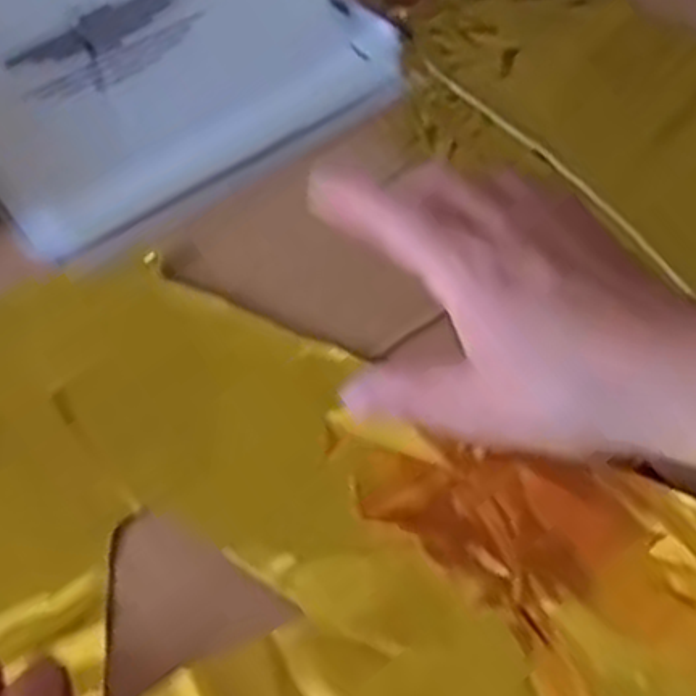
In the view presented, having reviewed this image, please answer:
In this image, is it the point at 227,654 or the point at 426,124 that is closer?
the point at 227,654

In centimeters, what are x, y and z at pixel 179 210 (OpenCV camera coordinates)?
(-8.0, -6.6, 56.2)

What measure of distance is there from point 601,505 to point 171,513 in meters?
0.16

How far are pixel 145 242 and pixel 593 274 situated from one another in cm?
24.2

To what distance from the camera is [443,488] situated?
452 mm

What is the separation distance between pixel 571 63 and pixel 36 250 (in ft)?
0.93

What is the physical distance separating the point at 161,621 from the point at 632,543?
0.572 feet

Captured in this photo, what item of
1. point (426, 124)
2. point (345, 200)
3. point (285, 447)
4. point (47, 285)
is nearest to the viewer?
point (345, 200)

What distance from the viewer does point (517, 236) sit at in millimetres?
389

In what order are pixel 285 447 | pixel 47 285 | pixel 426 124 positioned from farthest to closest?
1. pixel 426 124
2. pixel 47 285
3. pixel 285 447

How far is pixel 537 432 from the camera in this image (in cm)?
38.7

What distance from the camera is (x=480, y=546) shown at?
443 mm

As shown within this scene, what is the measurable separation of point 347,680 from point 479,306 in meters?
0.14

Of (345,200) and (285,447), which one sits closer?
(345,200)

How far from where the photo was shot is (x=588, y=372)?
1.224 feet

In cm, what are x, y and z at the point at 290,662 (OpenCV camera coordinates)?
(-2.0, 11.0, 42.1)

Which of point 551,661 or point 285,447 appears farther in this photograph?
point 285,447

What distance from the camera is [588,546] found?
0.44 meters

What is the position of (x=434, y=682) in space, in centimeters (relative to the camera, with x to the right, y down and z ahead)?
(3.0, 11.5, 41.3)

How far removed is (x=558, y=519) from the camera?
44.5 centimetres

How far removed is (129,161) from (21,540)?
20.4 cm

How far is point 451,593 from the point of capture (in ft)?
1.41

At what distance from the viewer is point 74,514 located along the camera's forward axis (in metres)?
0.46
